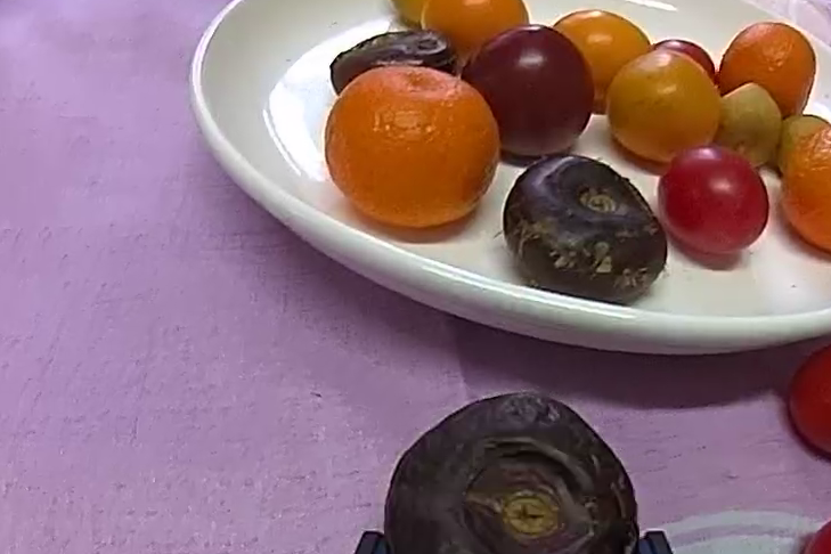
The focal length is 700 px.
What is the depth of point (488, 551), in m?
0.106
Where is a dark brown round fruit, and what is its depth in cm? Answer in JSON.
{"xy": [511, 506], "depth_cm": 11.1}
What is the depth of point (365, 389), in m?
0.162
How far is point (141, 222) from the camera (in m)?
0.184
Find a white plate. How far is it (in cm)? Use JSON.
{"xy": [265, 54], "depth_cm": 21.7}
